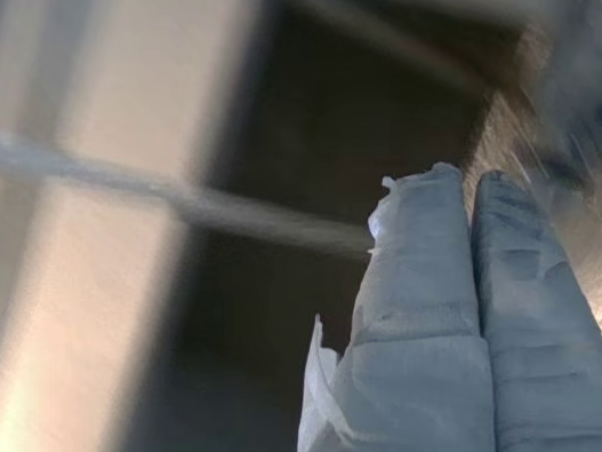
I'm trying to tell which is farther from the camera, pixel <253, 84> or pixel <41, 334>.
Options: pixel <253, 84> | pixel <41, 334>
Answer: pixel <41, 334>
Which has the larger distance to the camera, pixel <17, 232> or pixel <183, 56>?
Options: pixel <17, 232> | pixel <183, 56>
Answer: pixel <17, 232>
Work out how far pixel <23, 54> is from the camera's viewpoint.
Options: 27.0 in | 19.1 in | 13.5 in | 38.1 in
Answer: 19.1 in
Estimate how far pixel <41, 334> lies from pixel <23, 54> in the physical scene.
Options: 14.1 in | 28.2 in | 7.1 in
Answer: 7.1 in
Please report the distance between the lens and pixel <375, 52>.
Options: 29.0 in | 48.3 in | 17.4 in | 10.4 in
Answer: 17.4 in
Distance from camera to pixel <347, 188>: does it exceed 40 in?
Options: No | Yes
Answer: No
